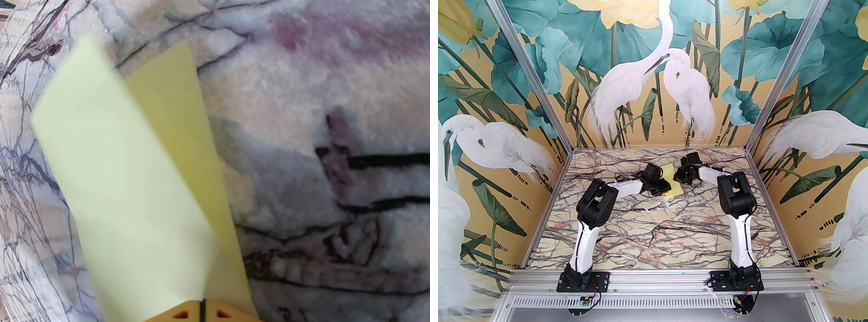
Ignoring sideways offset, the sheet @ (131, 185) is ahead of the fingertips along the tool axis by 3.6 centimetres.
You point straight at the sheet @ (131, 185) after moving 3.3 centimetres left and 2.1 centimetres up.
